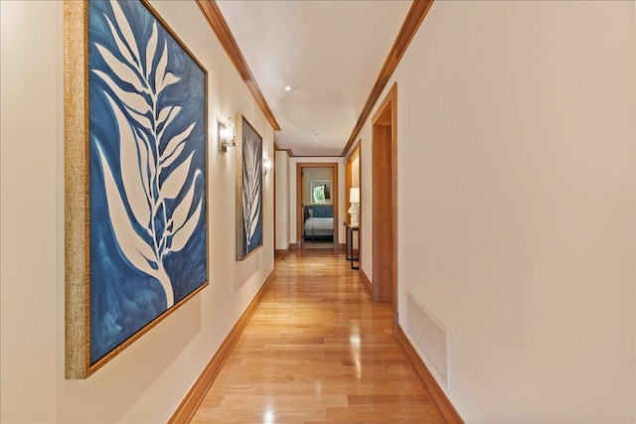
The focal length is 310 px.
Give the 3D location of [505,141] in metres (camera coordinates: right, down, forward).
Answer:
(0.71, -0.27, 1.19)

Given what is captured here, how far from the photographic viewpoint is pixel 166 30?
4.83 ft

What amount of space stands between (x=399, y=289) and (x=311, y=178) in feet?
29.9

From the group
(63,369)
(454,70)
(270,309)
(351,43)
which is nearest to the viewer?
(63,369)

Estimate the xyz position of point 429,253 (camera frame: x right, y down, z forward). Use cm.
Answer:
(72, 27, 201)

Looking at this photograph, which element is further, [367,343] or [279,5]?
[367,343]

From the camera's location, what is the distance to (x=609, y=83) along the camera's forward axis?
2.50ft

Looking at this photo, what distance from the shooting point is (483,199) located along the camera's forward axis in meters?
1.35

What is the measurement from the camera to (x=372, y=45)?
2625mm

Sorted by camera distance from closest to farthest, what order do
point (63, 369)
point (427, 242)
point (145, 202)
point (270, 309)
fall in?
point (63, 369) < point (145, 202) < point (427, 242) < point (270, 309)

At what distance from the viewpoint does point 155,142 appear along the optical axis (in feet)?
4.49

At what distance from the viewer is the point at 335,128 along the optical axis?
5438mm

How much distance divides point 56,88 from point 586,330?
63.5 inches

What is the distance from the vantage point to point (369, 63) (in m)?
2.96

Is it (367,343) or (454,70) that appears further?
(367,343)

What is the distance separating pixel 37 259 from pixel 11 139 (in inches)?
12.6

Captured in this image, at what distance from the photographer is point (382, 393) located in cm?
202

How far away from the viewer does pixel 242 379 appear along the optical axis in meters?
2.17

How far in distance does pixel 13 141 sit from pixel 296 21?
2017 millimetres

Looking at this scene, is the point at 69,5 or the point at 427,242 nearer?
the point at 69,5

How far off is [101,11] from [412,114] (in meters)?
1.96

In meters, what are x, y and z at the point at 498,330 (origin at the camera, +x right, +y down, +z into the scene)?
(0.71, 0.47, 1.24)

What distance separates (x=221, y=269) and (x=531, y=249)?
6.49 ft
